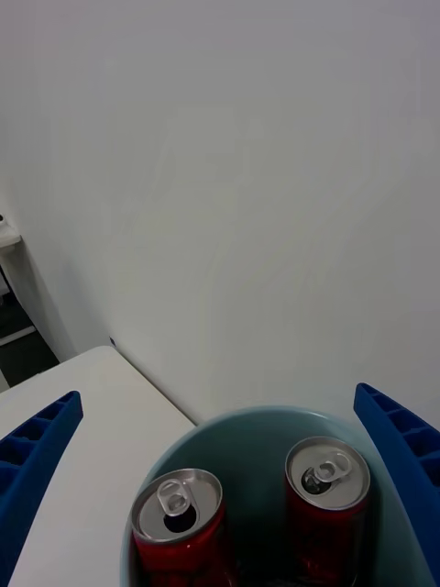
Please report the distance between the lens and the darker red can at pixel (327, 472). [centimeters]

22.9 centimeters

depth of point (76, 436)
[centimeters]

57.0 centimeters

Work out how far point (195, 50) is from the camera's viewpoint. [centimeters]

25.8 centimeters

Tell me how far into the scene point (21, 31) sits, measured from the camera. [centimeters]

51.8 centimeters

